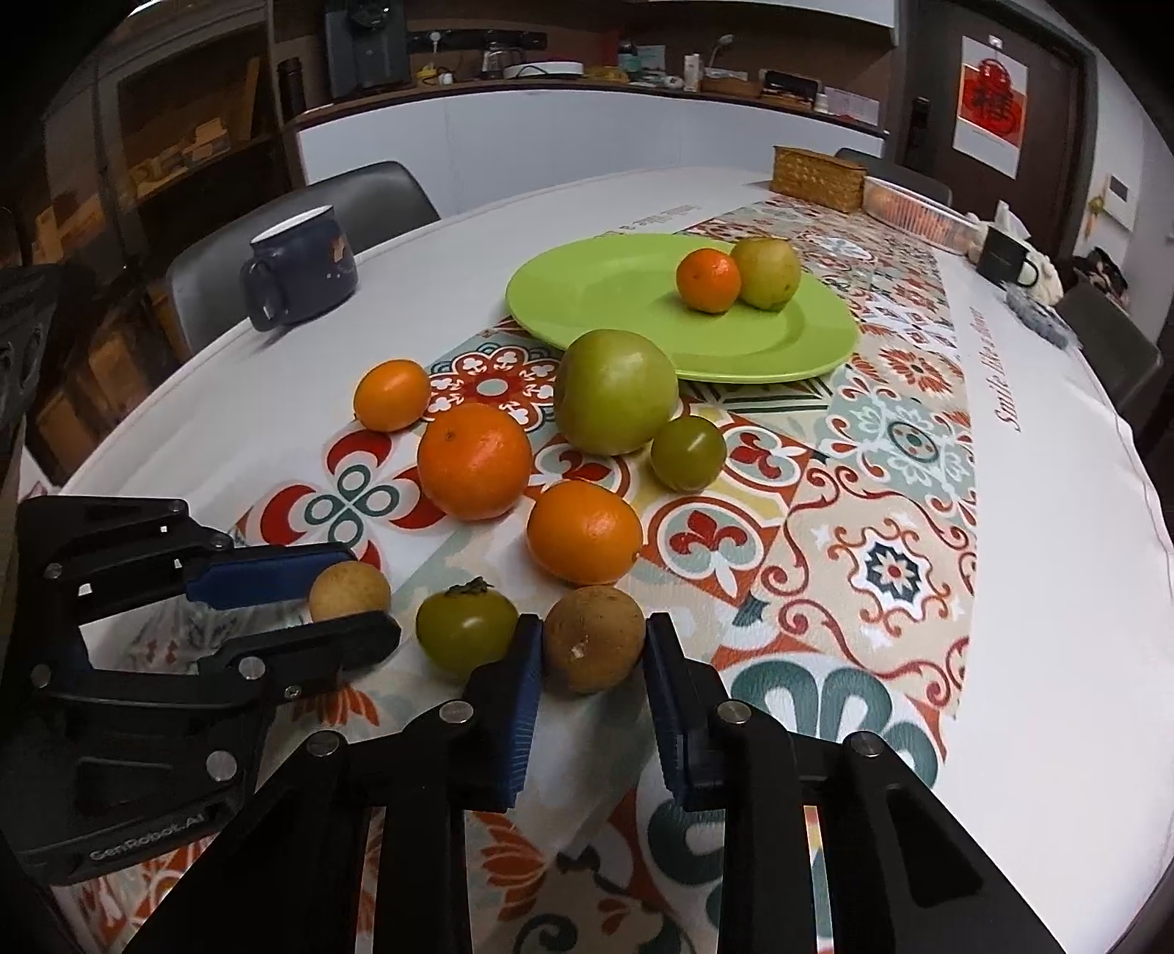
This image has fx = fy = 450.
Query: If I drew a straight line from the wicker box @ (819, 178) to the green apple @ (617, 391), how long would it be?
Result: About 78.0 cm.
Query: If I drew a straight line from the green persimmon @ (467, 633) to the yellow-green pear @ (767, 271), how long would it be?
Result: About 25.4 cm.
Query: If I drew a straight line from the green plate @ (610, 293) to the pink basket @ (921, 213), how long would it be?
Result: About 71.3 cm.
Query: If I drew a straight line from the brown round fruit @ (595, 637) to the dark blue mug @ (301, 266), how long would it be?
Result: About 35.1 cm.
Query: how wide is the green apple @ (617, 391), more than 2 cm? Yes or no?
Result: Yes.
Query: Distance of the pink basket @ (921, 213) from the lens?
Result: Roughly 50.7 cm.
